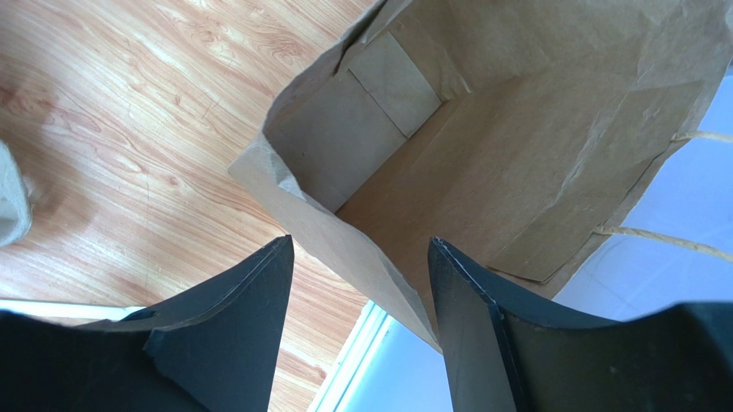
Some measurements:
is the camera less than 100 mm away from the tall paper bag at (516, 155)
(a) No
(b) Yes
a
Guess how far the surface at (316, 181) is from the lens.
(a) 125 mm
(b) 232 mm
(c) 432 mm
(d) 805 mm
c
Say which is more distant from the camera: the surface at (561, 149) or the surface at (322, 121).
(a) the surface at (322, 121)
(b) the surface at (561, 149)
a
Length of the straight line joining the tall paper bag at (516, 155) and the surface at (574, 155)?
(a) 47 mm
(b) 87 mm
a
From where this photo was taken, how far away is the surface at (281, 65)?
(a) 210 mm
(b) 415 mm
b
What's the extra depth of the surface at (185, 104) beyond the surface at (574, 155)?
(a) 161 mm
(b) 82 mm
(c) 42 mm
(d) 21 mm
a
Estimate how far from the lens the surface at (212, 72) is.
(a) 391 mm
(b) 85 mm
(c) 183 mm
a
